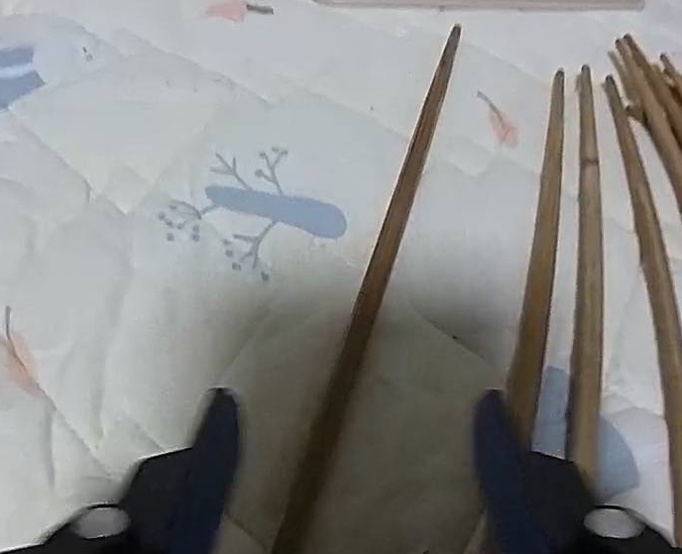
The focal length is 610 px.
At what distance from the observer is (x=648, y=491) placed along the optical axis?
13.7 cm

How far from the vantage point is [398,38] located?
0.261 m

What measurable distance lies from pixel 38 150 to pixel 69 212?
41 millimetres

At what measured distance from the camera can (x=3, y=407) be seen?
0.479 ft

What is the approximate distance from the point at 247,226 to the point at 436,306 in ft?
0.210

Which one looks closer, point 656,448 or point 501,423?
point 501,423

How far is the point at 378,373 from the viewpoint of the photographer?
160 mm

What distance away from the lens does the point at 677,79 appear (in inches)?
9.32

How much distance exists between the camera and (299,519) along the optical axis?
0.135 metres

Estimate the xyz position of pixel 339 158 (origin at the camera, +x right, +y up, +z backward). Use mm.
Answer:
(-1, 41, -210)

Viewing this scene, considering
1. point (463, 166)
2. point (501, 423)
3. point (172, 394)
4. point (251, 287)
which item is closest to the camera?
point (501, 423)

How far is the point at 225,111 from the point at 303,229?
0.223 feet

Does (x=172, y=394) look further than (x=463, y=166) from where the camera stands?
No

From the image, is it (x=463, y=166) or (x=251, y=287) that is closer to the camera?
(x=251, y=287)

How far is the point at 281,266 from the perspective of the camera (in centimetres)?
18.1

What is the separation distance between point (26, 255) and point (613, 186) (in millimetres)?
205

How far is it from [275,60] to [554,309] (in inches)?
6.08

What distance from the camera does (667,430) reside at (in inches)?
5.80

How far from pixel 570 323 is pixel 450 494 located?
0.064 meters

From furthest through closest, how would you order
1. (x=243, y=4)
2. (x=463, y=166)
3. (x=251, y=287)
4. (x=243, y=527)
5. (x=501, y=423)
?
(x=243, y=4) → (x=463, y=166) → (x=251, y=287) → (x=243, y=527) → (x=501, y=423)

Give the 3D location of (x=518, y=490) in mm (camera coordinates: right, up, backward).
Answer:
(28, -34, -90)

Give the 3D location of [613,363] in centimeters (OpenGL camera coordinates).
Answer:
(7.8, -2.5, -16.2)

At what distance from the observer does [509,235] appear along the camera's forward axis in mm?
190
